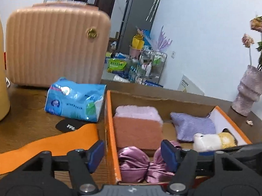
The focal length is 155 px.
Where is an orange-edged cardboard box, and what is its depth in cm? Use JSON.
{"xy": [110, 124], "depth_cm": 23.5}
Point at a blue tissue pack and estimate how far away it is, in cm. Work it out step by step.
Location: (76, 99)
Endpoints: (71, 118), (77, 83)
Size in pixels = sqrt((77 - 71)^2 + (118 - 83)^2) = 36 px
Actual size ≈ 7.8 cm
Depth = focal length * actual size / size in pixels = 155 * 7.8 / 36 = 33.6 cm
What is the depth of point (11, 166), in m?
0.181
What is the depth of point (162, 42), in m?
2.185
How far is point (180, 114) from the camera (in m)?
0.384
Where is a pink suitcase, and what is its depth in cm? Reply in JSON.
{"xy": [55, 44], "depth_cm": 33.5}
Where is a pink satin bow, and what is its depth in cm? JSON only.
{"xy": [144, 164], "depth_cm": 22.6}
